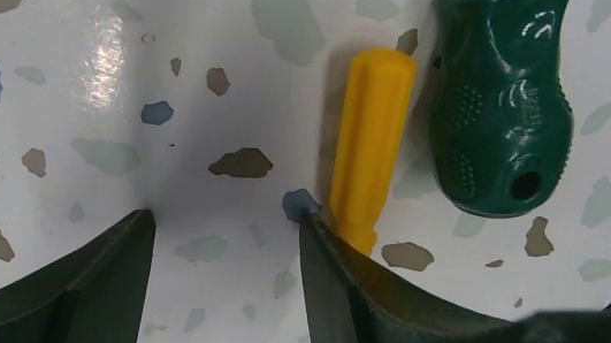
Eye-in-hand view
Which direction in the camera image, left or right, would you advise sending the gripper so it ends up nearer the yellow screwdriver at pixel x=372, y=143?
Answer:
right
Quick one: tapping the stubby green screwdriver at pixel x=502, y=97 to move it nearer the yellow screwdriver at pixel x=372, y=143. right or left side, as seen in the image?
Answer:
right
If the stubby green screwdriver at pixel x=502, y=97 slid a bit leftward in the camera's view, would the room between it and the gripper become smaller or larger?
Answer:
smaller
